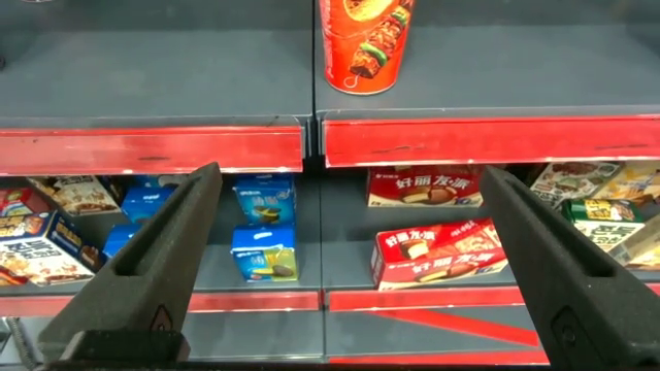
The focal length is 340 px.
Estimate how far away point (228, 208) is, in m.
0.69
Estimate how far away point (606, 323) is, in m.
0.07
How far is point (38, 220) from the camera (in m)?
0.49
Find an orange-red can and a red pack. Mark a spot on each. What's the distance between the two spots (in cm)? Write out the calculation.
Orange-red can: at (365, 26), depth ≈ 25.4 cm
Red pack: at (423, 256), depth ≈ 52.7 cm
Gap across the image ≈ 26.2 cm
Depth gap = 52.7 − 25.4 = 27.3 cm
Distance = √(gap across the image² + depth gap²) = √(26.2² + 27.3²) = 37.8 cm
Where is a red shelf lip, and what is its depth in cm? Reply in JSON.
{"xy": [514, 139], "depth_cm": 30.6}
